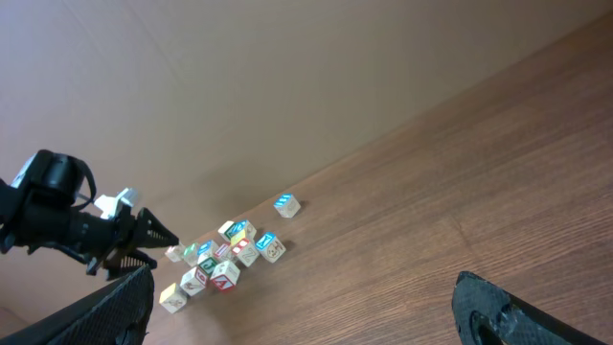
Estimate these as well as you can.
Which direction, left or right, in the camera's frame, would you tell someone to slide the whitish animal cube near (271, 248) so it sits level with the gripper side to side?
Answer: right
Nudging the whitish animal cube near (271, 248) sideways with fingers on its left side in the camera's view: away from the gripper or toward the gripper?
Answer: toward the gripper
